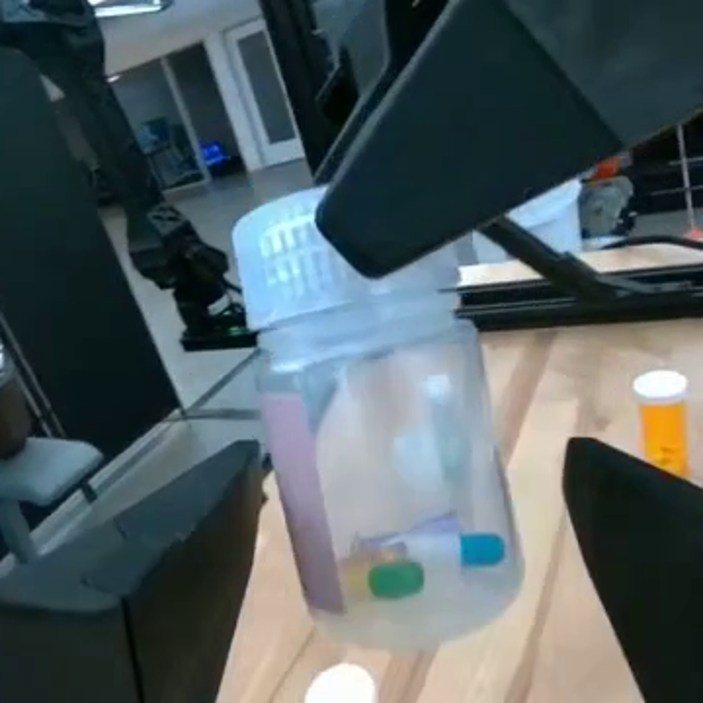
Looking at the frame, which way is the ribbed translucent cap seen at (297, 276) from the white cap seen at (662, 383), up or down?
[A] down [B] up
[B] up
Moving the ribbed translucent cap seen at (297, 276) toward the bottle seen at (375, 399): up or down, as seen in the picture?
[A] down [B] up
[A] down
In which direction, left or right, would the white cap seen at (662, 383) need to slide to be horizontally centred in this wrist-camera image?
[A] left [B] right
[A] left
